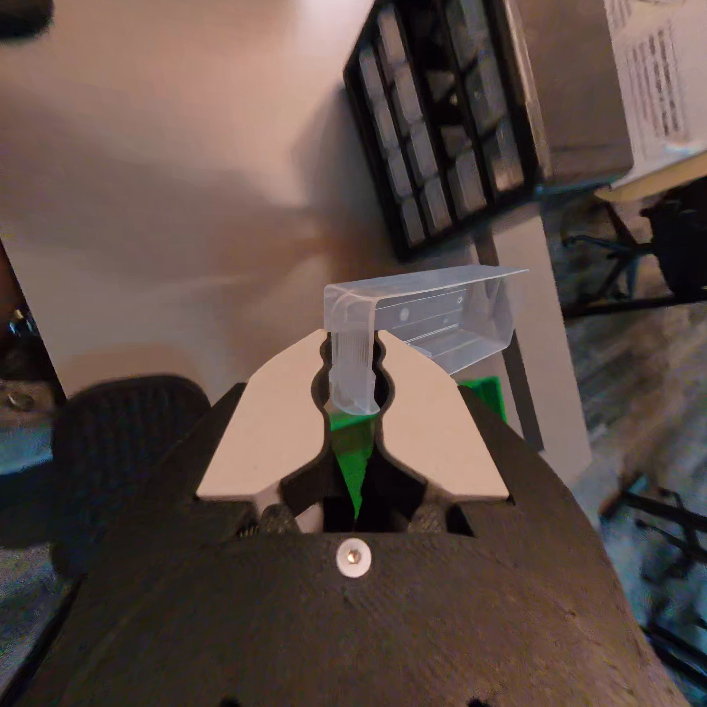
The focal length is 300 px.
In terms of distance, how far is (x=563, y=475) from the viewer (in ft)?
1.93

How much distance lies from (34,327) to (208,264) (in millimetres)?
171

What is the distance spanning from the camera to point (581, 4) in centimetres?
26.3

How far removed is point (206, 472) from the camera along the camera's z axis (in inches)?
2.65

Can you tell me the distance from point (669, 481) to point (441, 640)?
3456 millimetres

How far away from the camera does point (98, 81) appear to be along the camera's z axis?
0.29 m

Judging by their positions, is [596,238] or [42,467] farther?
[596,238]

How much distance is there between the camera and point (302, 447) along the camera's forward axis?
0.07 meters

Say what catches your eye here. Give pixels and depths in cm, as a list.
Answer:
- cabinet (443, 126): 31.9 cm

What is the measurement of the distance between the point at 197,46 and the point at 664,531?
3.22 metres

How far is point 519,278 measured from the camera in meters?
0.54

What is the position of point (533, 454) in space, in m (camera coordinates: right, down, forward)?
(0.044, 0.025, 0.073)

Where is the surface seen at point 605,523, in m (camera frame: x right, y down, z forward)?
(1.582, 1.066, 1.864)

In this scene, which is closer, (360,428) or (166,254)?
(166,254)

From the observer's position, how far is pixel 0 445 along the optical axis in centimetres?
28.5

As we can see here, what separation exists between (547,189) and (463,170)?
85mm

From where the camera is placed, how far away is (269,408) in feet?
0.28

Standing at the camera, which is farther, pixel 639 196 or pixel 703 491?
pixel 703 491
